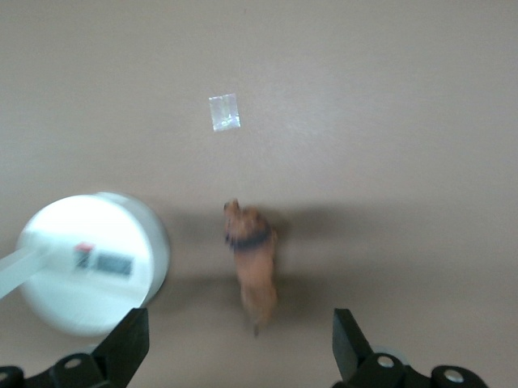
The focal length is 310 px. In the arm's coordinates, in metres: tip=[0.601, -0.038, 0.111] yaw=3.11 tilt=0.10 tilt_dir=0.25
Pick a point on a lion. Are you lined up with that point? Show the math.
Lion: pixel (254, 267)
Where the gripper would land: (256, 269)
Offset right in the picture ≈ -0.002 m
Offset up in the picture ≈ 0.002 m
Picture right, in the arm's axes = (cos(yaw), sin(yaw)) = (cos(3.11), sin(3.11)) = (-1.000, 0.032)
Picture up, in the arm's axes = (-sin(yaw), cos(yaw)) = (-0.032, -1.000)
Move = offset right · picture right + offset up · picture up = -0.002 · (-1.000, 0.032) + 0.002 · (-0.032, -1.000) = (0.002, -0.002) m
New position = tip + move = (0.601, -0.038) + (0.002, -0.002) = (0.603, -0.040) m
Length of the move = √(0.002² + (-0.002)²) = 0.003 m
Lined up (within 0.02 m)? 0.003 < 0.02, so yes
